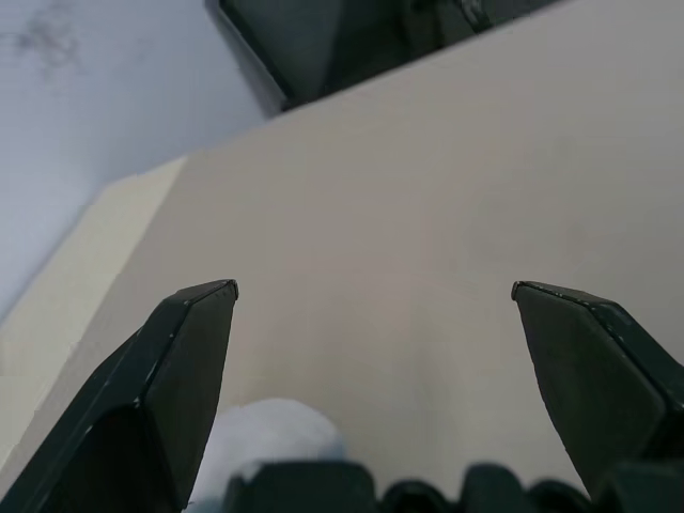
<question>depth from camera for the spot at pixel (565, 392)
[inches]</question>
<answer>3.2 in</answer>
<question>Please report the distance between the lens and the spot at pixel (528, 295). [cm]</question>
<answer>9.9 cm</answer>
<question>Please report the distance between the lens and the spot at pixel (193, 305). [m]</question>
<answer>0.077 m</answer>
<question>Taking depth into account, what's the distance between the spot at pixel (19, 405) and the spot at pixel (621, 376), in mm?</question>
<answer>489 mm</answer>
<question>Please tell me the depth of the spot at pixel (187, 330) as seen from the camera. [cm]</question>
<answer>7.1 cm</answer>
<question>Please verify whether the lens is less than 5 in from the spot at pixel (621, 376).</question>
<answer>yes</answer>
